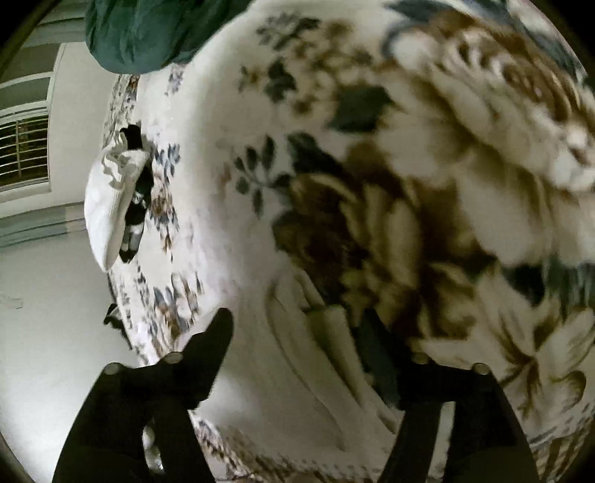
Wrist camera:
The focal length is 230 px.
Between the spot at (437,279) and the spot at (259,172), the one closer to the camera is the spot at (437,279).
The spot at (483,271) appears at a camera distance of 11cm.
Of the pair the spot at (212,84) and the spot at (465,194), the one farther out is the spot at (212,84).
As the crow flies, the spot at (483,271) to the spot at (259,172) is 20cm.
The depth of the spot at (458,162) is 11cm.
